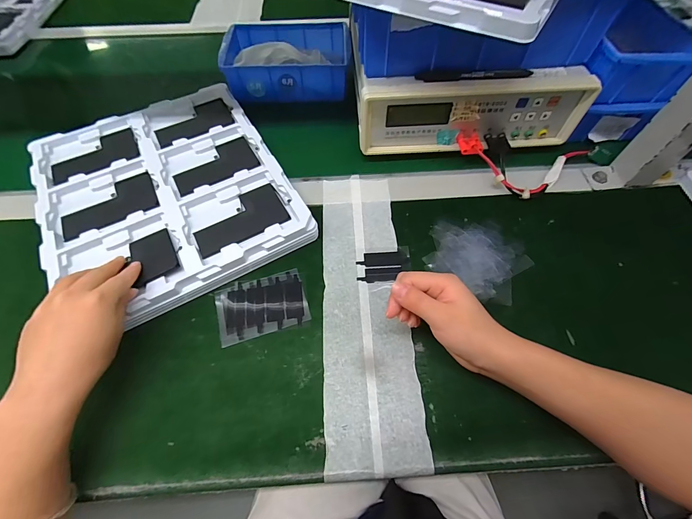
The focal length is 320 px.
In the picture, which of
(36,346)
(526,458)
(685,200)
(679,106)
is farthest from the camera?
(685,200)

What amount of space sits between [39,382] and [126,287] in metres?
0.099

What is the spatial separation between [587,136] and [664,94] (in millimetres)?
84

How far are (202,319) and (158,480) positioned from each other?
14.3cm

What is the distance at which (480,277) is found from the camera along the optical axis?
36.6cm

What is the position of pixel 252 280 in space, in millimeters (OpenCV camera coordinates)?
(-107, 24, 369)

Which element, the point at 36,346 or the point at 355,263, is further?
the point at 355,263

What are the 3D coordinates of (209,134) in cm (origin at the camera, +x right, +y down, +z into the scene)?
(-19.2, -17.7, 45.4)

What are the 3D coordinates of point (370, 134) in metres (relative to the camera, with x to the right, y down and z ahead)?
(0.032, -0.166, 0.425)

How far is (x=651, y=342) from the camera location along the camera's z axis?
373 millimetres

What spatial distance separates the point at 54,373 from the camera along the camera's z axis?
0.779 feet

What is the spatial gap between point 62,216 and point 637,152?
71.6 cm

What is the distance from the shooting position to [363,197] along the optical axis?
42.8 centimetres

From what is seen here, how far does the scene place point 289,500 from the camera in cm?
37.3

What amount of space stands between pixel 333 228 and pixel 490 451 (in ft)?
0.919

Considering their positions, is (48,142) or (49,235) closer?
(49,235)

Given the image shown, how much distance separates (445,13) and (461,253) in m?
0.237

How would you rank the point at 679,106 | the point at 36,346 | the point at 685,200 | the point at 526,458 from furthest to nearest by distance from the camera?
the point at 685,200 > the point at 679,106 > the point at 526,458 > the point at 36,346

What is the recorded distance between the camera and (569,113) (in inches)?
16.24

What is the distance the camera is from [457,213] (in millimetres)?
413

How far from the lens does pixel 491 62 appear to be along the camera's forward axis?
0.379 metres

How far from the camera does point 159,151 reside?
43.4 cm

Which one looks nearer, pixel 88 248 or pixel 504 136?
pixel 88 248
